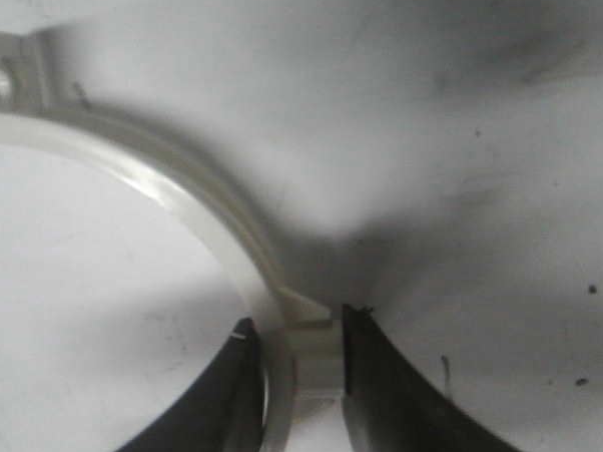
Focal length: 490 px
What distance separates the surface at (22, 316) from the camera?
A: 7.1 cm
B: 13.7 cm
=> B
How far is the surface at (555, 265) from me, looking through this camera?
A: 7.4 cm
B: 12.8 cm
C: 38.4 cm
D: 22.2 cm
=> B
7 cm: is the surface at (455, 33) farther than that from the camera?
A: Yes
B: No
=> A
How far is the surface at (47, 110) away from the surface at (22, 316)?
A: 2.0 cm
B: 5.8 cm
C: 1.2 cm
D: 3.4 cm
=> B
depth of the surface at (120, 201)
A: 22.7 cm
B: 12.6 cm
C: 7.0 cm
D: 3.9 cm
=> B
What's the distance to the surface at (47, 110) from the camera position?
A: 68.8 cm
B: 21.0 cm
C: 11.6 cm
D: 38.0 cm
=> C
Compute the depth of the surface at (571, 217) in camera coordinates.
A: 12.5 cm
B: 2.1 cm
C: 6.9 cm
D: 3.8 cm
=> A
